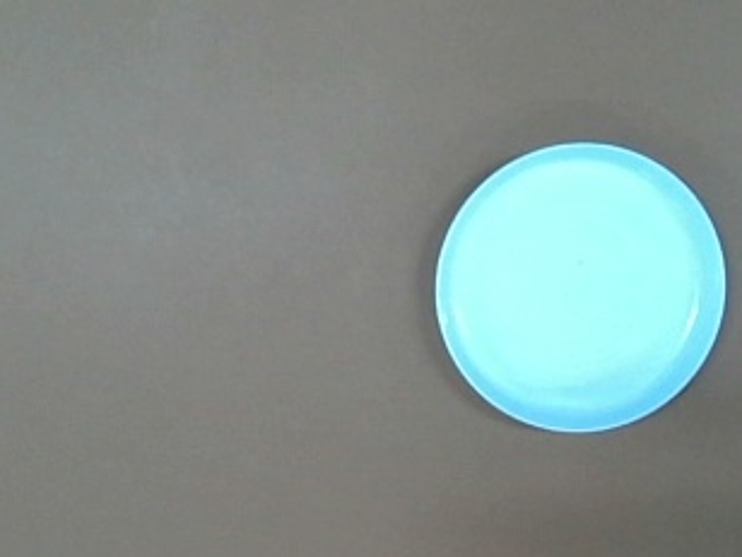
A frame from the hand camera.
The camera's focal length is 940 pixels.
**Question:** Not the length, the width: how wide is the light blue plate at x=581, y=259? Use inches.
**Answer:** Approximately 7.3 inches.

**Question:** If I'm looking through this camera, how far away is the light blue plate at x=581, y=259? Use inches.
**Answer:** Looks like 24.2 inches.

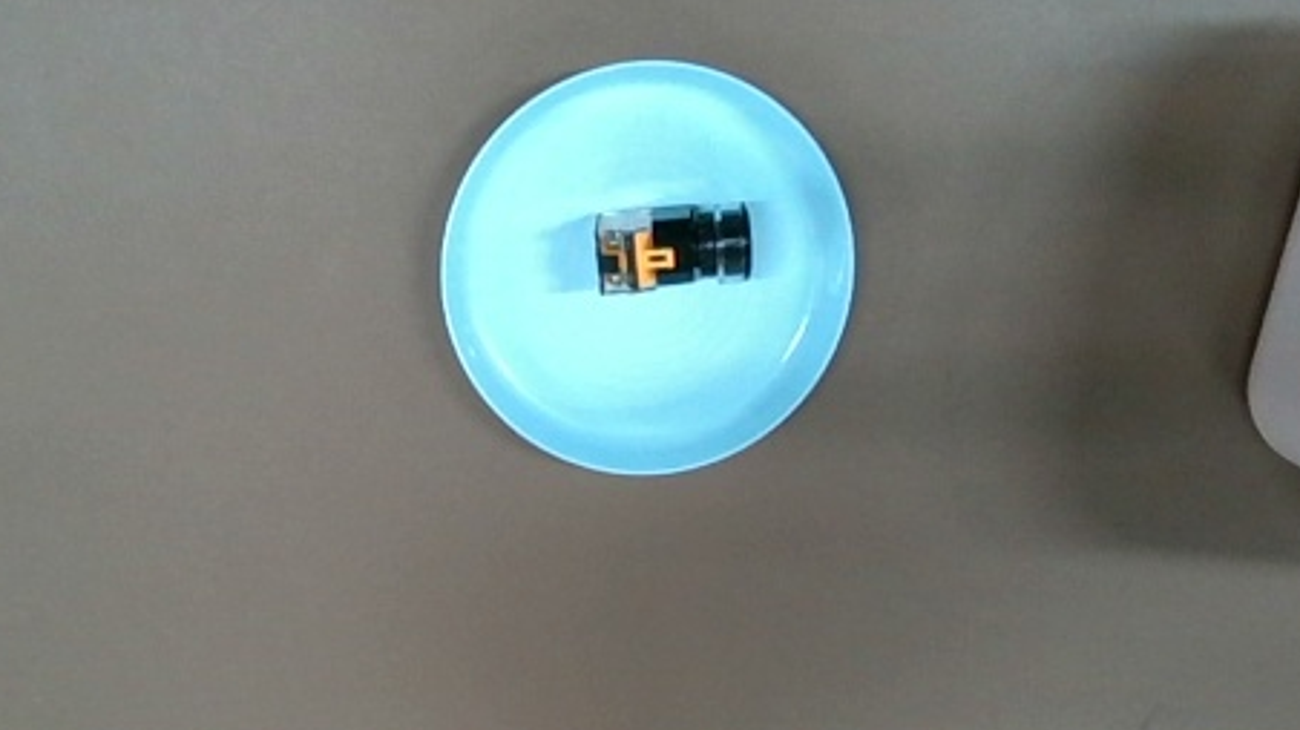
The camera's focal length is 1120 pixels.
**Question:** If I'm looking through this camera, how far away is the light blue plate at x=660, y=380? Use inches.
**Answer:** Looks like 20.9 inches.

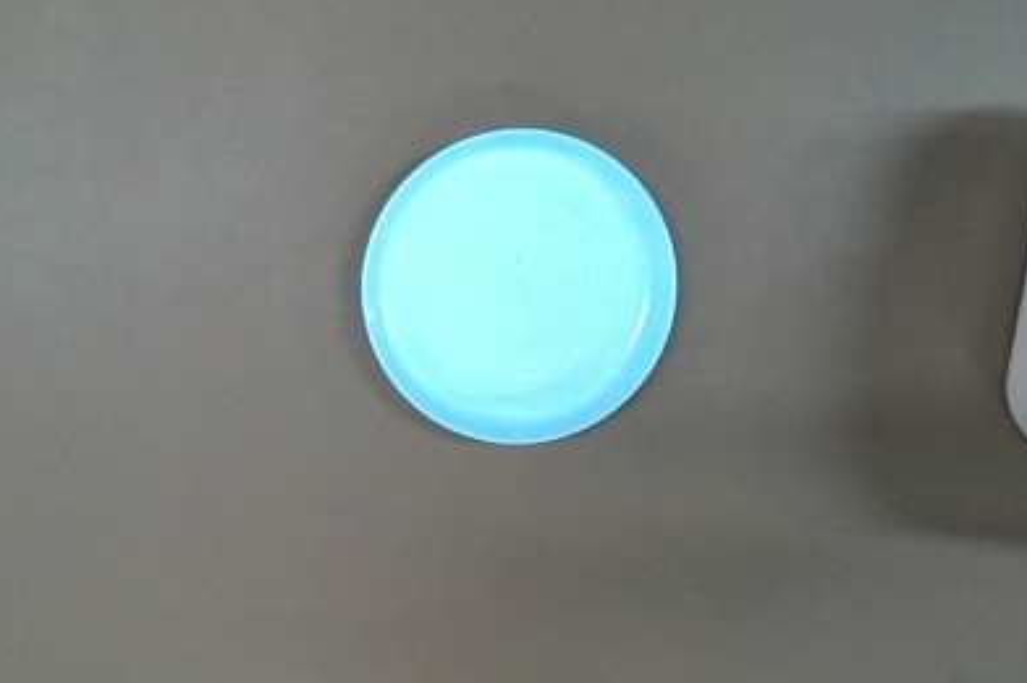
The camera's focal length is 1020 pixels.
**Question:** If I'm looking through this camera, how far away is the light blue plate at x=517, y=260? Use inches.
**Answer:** Looks like 24.2 inches.

